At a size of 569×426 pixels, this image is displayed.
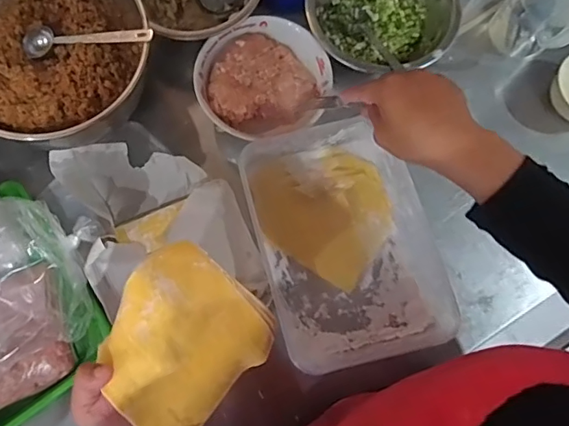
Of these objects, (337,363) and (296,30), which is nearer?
(337,363)

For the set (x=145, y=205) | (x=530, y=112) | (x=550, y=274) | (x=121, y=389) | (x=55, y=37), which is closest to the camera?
(x=121, y=389)

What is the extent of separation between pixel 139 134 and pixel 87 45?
12.4cm

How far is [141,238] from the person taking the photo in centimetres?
51.5

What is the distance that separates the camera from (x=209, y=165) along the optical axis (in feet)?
1.86

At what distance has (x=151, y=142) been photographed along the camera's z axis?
564mm

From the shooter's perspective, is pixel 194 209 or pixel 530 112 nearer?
pixel 194 209

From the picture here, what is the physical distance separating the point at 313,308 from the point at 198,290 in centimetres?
19.7

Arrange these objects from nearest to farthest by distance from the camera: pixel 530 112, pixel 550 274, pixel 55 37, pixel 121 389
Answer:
pixel 121 389 → pixel 550 274 → pixel 55 37 → pixel 530 112

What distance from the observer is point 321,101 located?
1.715ft

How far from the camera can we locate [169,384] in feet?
1.22

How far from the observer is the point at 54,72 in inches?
18.37

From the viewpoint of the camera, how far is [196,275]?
38.3 cm

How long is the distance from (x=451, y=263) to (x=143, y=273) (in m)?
0.35

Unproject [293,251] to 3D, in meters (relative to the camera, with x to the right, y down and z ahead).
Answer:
(0.004, 0.041, 0.554)

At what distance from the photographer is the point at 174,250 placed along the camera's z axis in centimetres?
38.8

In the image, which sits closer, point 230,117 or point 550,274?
point 550,274

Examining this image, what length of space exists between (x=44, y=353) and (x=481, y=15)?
64.5 cm

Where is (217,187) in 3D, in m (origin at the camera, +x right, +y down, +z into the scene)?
(-0.077, -0.028, 0.527)

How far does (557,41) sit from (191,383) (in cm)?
50.9

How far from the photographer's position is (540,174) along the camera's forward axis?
410 millimetres

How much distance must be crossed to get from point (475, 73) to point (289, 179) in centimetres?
27.1

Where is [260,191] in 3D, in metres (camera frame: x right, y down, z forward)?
(-0.032, -0.025, 0.552)
